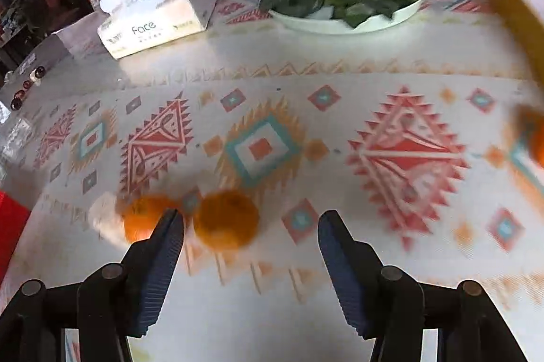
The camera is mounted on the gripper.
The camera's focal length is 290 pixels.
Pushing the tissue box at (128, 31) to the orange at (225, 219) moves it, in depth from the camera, closer
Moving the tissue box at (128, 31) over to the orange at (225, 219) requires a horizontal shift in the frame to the right.
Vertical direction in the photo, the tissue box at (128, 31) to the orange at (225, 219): down.
